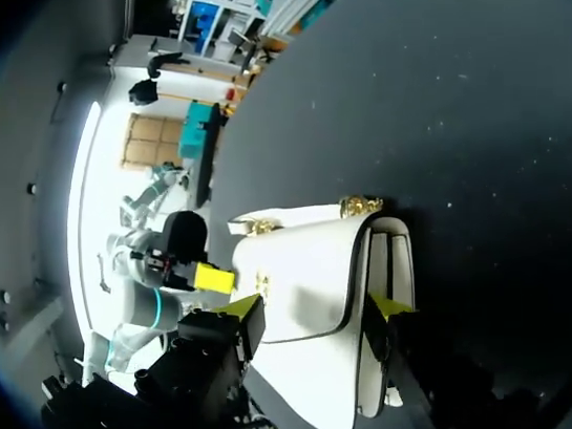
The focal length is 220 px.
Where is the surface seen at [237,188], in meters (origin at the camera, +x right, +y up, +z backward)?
(-0.099, 0.053, -0.445)

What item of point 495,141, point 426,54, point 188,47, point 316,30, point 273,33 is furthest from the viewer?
point 188,47

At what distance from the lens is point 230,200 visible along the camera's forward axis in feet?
1.614

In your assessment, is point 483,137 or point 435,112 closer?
point 483,137

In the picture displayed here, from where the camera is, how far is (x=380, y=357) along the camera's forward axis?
0.074m

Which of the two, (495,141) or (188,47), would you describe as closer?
(495,141)

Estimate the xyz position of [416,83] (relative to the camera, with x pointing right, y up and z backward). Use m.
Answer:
(0.086, 0.091, -0.114)

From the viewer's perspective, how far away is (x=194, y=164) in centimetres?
150.4

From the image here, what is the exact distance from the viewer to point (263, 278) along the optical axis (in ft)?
0.559

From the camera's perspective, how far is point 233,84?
9.905 feet

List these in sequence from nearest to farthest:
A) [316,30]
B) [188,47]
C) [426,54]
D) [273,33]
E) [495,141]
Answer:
1. [495,141]
2. [426,54]
3. [316,30]
4. [273,33]
5. [188,47]

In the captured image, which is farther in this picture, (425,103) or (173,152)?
(173,152)

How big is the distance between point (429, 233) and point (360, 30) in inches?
8.35

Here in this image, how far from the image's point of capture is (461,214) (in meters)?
0.089

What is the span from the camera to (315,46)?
0.784 ft

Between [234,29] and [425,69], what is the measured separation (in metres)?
1.960

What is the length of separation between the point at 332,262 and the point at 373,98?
13.2 cm

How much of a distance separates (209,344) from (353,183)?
0.472ft

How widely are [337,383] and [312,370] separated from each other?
0.066 feet

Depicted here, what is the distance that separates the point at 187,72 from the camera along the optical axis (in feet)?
8.460

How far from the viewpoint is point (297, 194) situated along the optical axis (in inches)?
9.31

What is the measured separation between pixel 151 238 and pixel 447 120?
392mm

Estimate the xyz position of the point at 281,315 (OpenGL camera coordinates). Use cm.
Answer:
(-0.4, -6.6, -13.7)
